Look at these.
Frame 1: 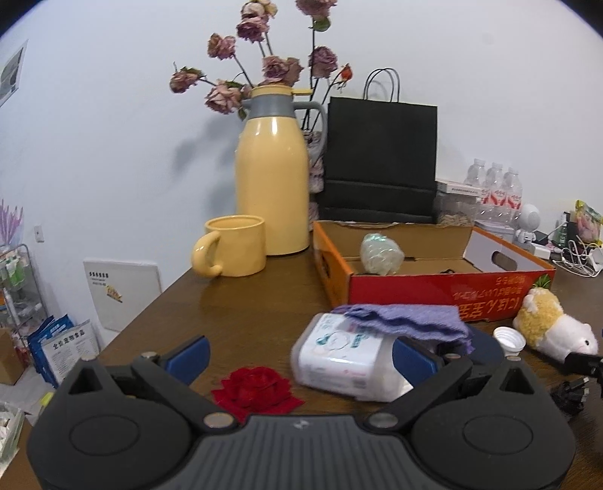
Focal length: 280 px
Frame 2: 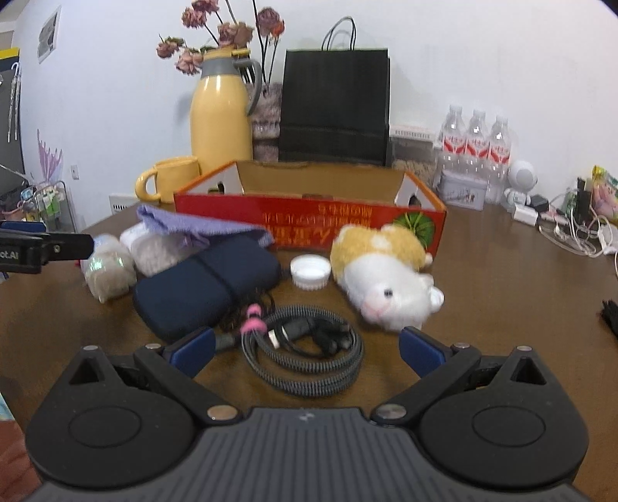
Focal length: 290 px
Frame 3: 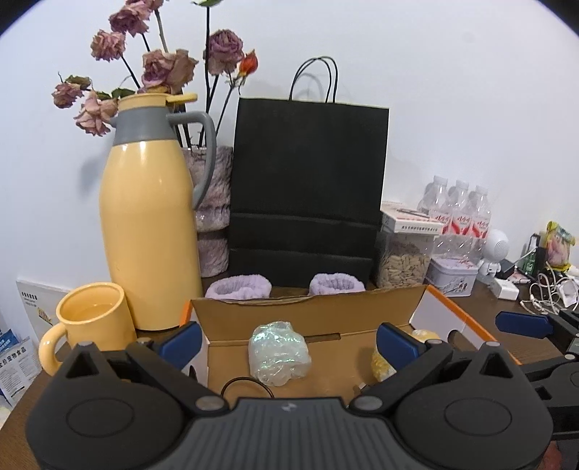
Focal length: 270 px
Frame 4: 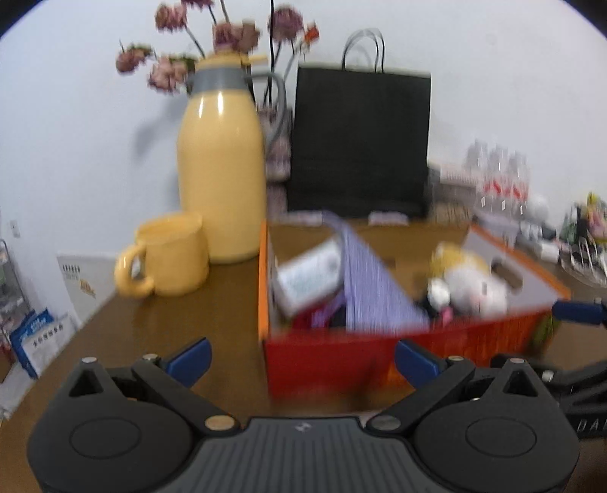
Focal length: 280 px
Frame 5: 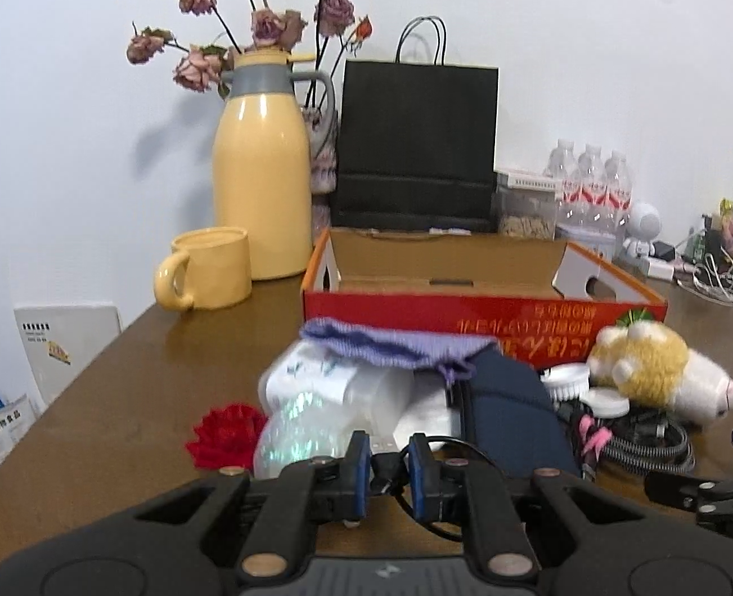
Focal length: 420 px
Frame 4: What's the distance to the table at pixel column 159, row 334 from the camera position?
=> 26.7 cm
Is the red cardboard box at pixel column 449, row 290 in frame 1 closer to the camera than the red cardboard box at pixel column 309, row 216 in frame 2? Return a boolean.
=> true
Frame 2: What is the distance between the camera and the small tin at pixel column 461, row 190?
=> 54.9 cm
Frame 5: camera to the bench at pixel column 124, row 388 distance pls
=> 30.9 cm
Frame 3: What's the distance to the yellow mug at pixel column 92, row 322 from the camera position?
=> 22.4 cm
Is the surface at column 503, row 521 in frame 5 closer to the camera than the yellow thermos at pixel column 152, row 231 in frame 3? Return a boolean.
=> true
